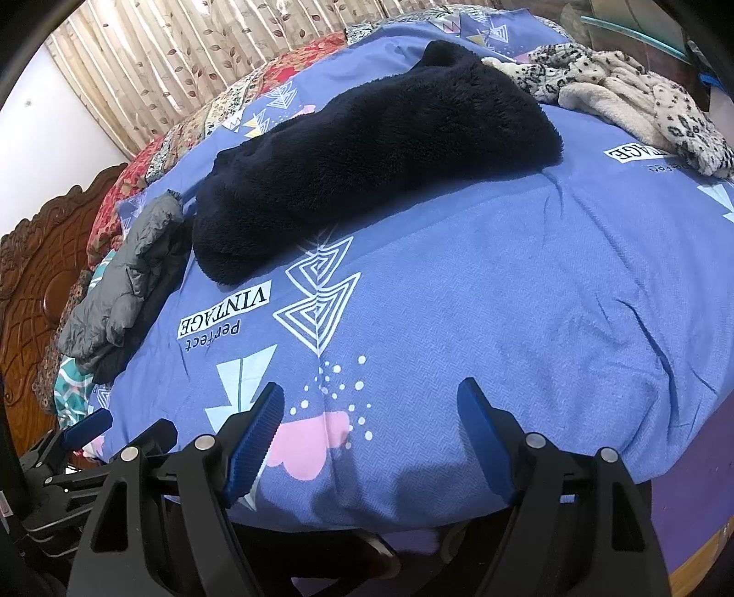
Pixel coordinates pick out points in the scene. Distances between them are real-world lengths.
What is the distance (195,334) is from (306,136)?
0.898ft

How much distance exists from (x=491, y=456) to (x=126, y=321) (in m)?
0.54

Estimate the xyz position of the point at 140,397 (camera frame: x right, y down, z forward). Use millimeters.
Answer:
(-354, 132, 315)

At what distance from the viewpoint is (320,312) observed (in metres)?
0.25

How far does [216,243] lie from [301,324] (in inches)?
6.06

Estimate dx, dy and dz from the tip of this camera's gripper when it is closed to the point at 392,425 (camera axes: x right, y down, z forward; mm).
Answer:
(15, 36, 41)

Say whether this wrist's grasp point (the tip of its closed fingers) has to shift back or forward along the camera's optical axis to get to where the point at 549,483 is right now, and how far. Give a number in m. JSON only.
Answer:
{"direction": "back", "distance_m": 0.078}

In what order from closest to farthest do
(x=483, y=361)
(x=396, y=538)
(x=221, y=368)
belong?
(x=483, y=361)
(x=221, y=368)
(x=396, y=538)

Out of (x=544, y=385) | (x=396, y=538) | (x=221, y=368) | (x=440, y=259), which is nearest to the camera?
(x=544, y=385)

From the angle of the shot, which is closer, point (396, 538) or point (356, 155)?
point (356, 155)

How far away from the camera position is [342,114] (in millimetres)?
231

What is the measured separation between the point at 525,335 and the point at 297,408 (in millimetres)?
174

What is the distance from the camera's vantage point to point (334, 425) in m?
0.19

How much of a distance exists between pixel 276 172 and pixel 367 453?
0.27 metres

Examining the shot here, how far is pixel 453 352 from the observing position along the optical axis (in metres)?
0.18

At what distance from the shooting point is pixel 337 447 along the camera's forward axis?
0.18 m

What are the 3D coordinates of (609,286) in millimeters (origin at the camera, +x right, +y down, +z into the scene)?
(170, -18, 144)

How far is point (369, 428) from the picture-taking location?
0.574 feet

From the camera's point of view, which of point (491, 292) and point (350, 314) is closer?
point (491, 292)

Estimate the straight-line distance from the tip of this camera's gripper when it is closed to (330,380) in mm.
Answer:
85

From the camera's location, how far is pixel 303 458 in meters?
0.18

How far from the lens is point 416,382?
17.8cm

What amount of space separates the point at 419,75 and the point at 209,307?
39.3 centimetres

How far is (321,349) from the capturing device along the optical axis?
0.740 feet

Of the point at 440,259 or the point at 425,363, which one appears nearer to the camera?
the point at 425,363

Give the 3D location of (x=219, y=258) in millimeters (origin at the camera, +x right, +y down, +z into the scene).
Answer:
(-180, -65, 301)

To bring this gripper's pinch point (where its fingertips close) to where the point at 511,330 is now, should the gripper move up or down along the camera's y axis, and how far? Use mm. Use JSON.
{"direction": "up", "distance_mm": 24}
